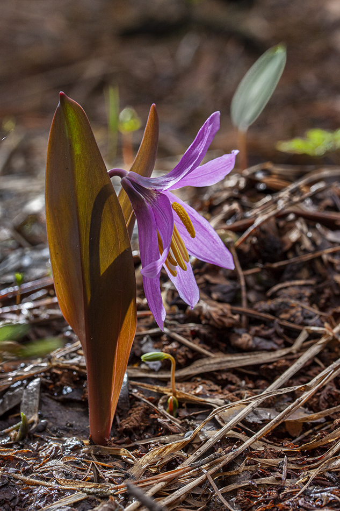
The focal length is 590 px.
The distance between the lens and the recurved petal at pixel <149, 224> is 17 cm.
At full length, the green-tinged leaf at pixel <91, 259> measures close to 10 cm.
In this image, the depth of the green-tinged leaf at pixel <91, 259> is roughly 17 cm.
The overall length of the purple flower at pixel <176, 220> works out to 6 cm.
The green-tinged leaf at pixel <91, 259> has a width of 2 cm.
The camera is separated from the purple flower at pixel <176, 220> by 17 cm.
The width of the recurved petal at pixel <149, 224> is 1 cm.
